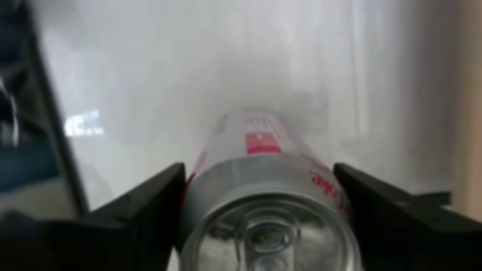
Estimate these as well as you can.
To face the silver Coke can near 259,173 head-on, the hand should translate 0.4 centimeters left and 1.8 centimeters up.
